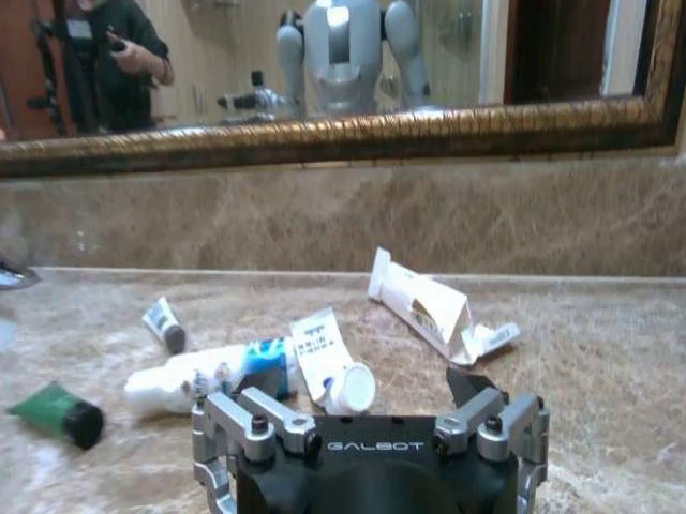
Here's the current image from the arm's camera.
Query: Q: distance between the white-and-blue tube at (209, 377) and the short tube at (327, 359) (inches)?
Result: Around 4.7 in
Query: distance from camera to point (32, 331) (inches)?
Result: Around 17.8 in
Query: How far from the camera would you say the short tube at (327, 359) is (inches)?
Result: Around 14.2 in
Query: What's the distance to the white-and-blue tube at (209, 377) from the camera position (inches)?
Result: Around 11.2 in
Query: Which of point (175, 261) and point (555, 394) is the camera farther from?
Result: Point (175, 261)
Query: Estimate the camera's range to point (317, 428). Answer in inches.
Result: Around 5.2 in
